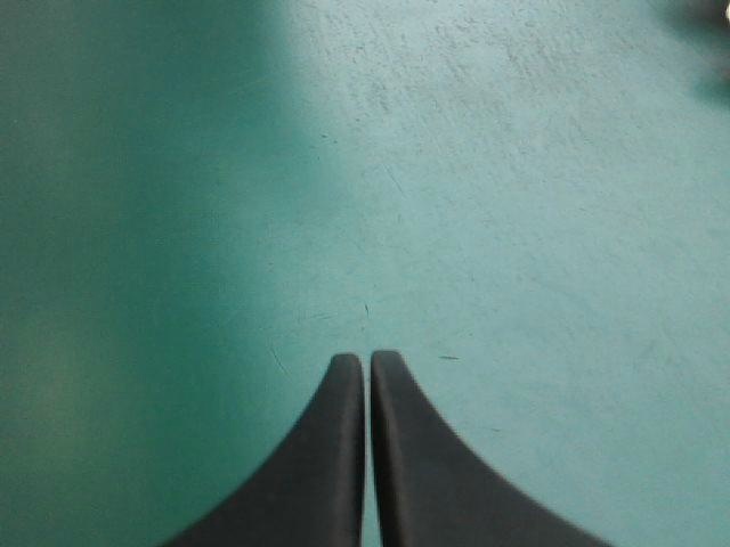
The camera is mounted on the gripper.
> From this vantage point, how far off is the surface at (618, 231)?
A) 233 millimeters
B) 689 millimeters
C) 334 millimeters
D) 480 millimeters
C)
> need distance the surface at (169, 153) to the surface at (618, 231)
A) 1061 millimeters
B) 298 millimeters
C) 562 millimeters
B)
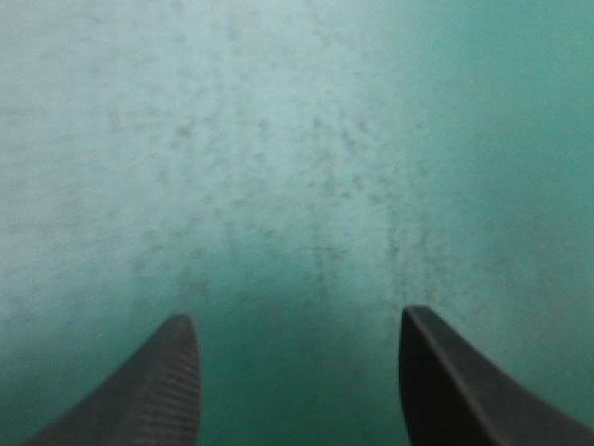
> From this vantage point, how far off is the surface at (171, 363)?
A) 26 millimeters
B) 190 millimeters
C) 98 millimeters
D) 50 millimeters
C)
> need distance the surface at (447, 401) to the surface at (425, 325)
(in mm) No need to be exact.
18 millimeters.
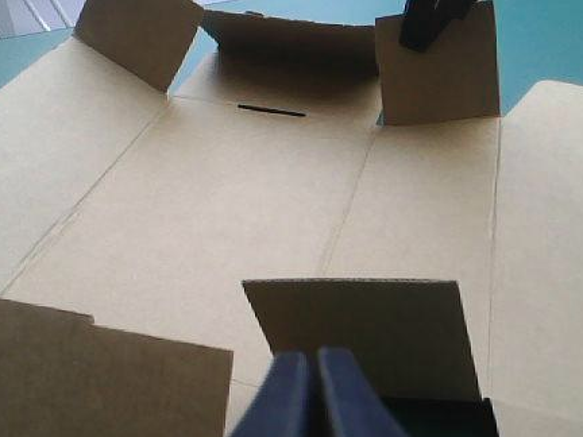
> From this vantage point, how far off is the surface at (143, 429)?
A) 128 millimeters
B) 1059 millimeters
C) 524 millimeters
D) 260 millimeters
D)
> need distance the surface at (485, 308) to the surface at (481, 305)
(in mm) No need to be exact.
3 millimeters.
